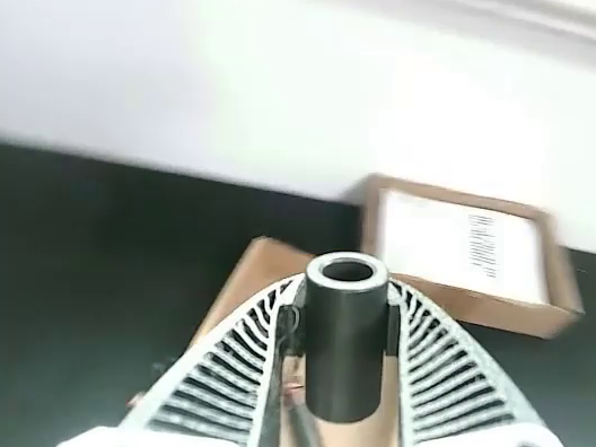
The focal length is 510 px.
The depth at the black sleeve is 119 mm.
Looking through the camera, the cardboard box is about 422 mm away.
Side to side, the width of the black sleeve is about 20 mm.
Physically, the black sleeve is about 44 mm in length.
